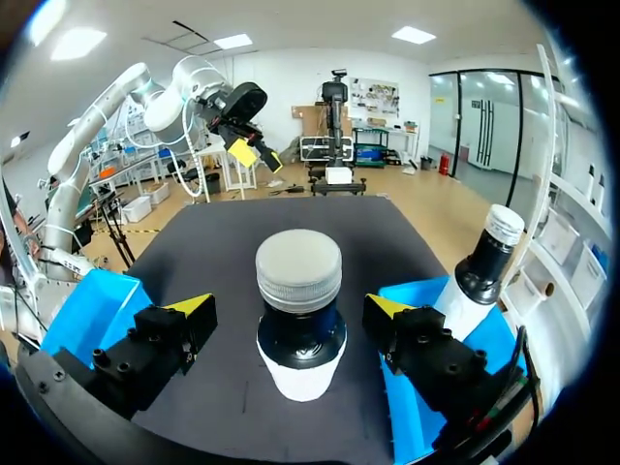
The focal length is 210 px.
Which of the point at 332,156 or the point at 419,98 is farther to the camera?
the point at 419,98

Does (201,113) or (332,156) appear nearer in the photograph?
(201,113)

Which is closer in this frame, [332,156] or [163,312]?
[163,312]

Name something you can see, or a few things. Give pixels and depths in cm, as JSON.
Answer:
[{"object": "bottle", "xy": [299, 335], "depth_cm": 9.7}]

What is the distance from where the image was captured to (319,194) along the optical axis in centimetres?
254.0

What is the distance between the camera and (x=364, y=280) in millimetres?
330

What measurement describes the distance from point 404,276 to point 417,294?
0.11 meters

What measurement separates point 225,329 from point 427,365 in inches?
10.91

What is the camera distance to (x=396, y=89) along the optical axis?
10.799ft

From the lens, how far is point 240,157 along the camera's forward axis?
0.27 meters

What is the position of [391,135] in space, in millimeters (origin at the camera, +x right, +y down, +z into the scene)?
(2022, -1987, 3802)

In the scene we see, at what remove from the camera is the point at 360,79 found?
326.2 cm

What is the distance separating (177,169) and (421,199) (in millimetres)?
2782

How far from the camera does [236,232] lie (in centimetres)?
47.5

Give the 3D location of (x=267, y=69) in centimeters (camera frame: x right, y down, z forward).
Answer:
(-61.0, -313.6, 316.2)

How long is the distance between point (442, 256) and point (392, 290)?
1693mm

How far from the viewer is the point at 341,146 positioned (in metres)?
2.33

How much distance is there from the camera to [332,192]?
2440mm
